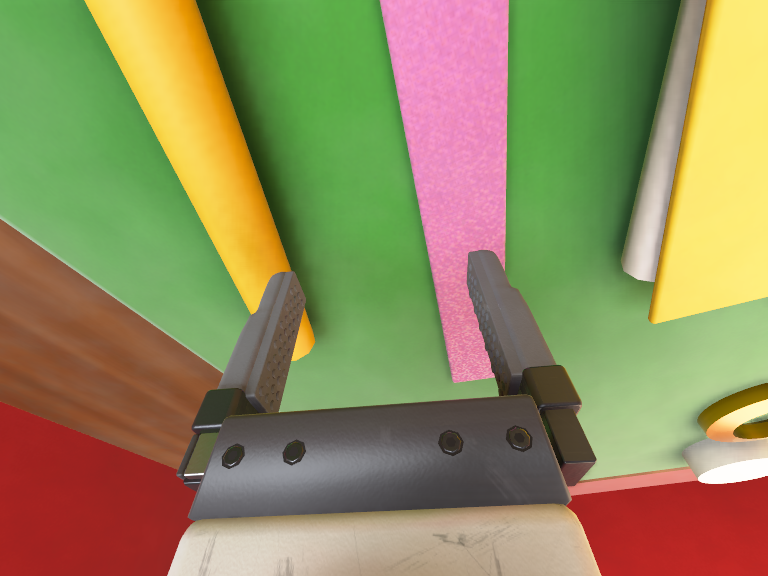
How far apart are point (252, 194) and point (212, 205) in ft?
0.050

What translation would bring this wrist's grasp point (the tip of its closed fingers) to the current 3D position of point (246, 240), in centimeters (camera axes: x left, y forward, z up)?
(5.7, 0.2, 1.5)

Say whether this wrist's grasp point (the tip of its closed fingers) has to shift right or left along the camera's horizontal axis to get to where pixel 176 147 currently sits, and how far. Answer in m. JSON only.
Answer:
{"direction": "left", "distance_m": 0.069}

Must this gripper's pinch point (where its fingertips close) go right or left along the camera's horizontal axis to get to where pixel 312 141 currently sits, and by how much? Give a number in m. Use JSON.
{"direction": "left", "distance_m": 0.029}

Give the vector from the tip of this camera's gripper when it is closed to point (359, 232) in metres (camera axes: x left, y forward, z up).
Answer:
(0.012, 0.031, 0.024)

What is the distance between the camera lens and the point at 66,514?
1120 mm

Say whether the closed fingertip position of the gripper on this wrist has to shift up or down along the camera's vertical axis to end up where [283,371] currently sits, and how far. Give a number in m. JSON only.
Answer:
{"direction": "down", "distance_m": 0.033}

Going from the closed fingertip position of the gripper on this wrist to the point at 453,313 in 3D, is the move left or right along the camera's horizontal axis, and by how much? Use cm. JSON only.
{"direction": "right", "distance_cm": 4.4}

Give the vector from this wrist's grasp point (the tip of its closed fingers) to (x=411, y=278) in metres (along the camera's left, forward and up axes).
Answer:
(-0.017, 0.052, 0.001)

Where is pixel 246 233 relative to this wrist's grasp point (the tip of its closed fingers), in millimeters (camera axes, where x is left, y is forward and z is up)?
(56, 1, 18)

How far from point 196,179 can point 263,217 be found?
0.092 ft

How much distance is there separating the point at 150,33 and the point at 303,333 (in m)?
0.137

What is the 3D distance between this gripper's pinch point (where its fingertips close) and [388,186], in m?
0.044

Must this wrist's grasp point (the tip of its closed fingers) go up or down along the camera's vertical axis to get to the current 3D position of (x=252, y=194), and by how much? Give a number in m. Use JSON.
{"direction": "up", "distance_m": 0.033}

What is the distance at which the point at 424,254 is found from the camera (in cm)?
17.1

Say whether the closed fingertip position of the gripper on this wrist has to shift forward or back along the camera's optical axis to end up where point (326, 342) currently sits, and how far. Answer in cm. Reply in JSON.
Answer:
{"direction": "forward", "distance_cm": 9.2}

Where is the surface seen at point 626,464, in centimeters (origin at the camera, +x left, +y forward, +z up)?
(-30.3, 39.3, -22.1)

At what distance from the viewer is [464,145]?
129 mm

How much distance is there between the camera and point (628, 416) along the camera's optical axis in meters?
0.304

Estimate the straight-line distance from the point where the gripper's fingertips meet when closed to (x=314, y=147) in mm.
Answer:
62
